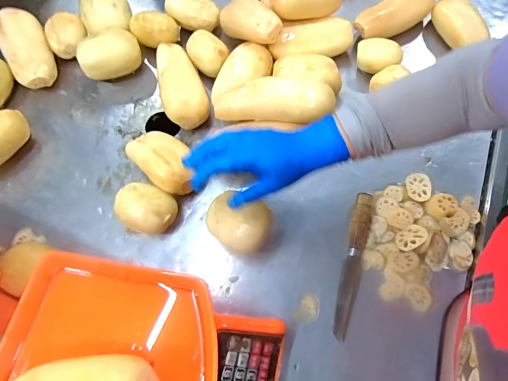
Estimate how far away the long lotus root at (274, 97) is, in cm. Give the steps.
Endpoints: (213, 101), (336, 104)
Actual span ~ 18.4 cm
Apparent span = sqrt((336 - 213)**2 + (104 - 101)**2) = 123 px
Focal length ~ 360 px
Depth = focal length * actual span / apparent span = 360 * 18.4 / 123 = 53.9 cm
